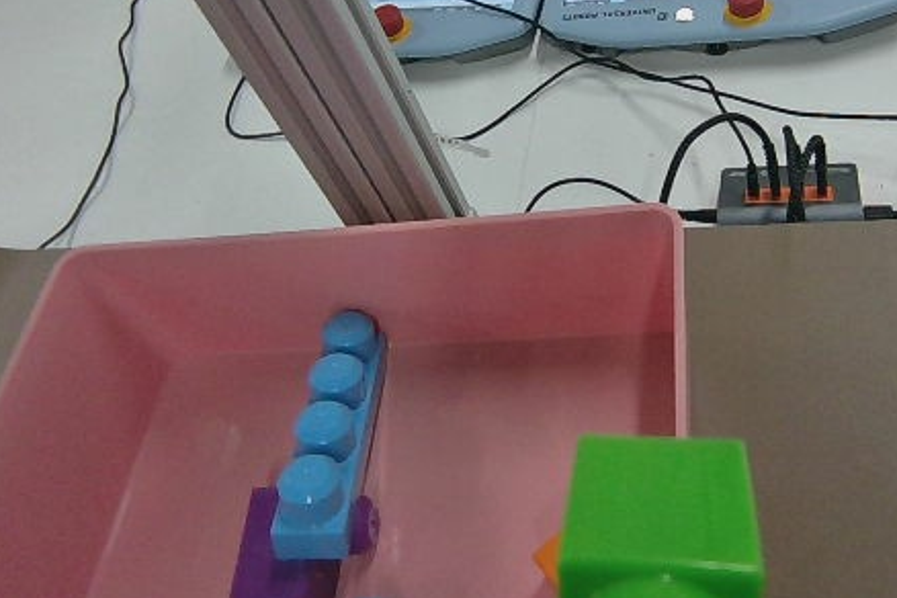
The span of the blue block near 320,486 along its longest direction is 12.4 centimeters.
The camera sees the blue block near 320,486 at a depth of 41.2 centimeters.
